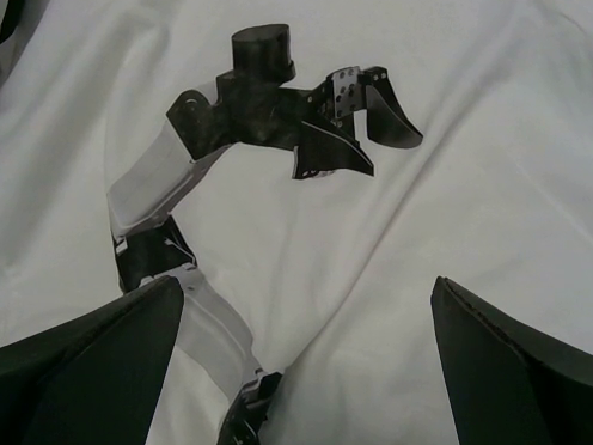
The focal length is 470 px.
I'd like to know the distance between the surface at [347, 421] and the surface at [344, 403]. Measure in centimetres. 0.9cm.
I'd like to know the distance between the surface at [20, 190] and the surface at [95, 297]. Measure in centimetres. 9.0cm.
I'd like to know the distance between the surface at [391, 322] and the surface at [238, 72]. Measure in centimetres. 17.1cm.
Camera distance of the surface at [238, 72]? Measure in centimetres. 28.6cm.
How far into the scene is the surface at [347, 421], counting from the camera? Measure in centimetres. 23.8cm.
From where the camera sits, does the surface at [53, 55] lie nearer than the surface at [391, 322]? Nope.
which one is more distant the surface at [344, 403] or the surface at [20, 190] The surface at [20, 190].
